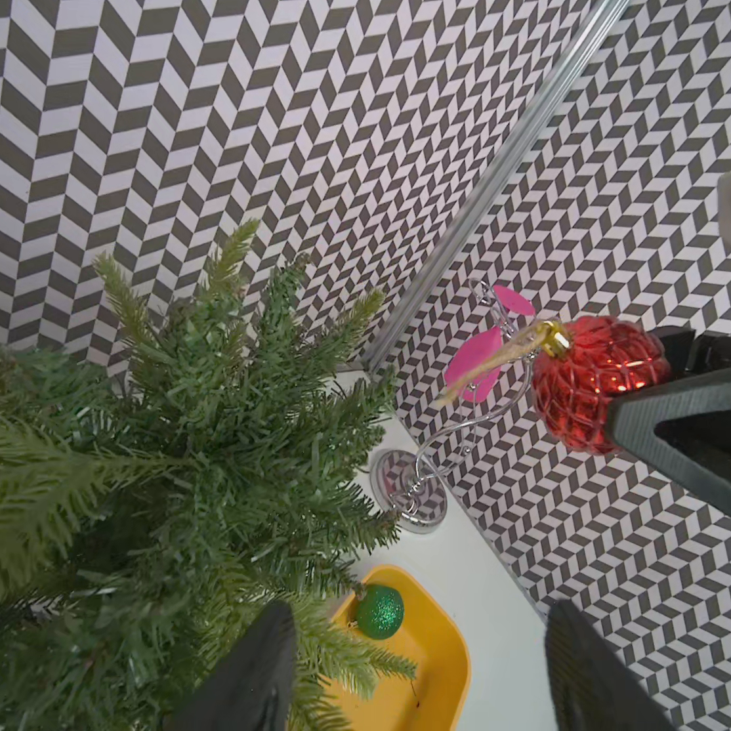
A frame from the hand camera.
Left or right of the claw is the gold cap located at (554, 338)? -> right
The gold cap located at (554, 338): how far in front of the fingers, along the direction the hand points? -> 3.9 inches
